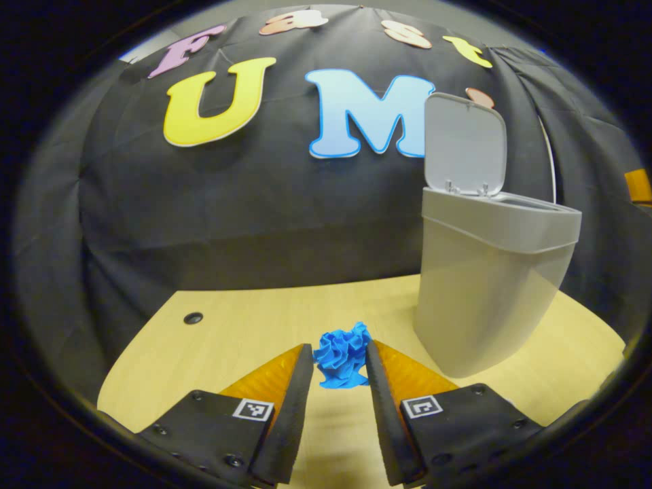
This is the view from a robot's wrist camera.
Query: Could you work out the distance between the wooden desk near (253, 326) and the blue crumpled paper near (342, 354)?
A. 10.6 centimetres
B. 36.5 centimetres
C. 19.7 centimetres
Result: B
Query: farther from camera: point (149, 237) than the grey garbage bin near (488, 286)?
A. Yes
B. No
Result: A
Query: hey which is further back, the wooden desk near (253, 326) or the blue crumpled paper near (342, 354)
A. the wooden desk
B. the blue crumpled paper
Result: A
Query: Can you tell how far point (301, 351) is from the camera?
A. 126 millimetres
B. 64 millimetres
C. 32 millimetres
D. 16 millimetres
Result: A
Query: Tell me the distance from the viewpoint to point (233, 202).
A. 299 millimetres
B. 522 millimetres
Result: B
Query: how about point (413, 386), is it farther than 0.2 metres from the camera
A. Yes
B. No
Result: B
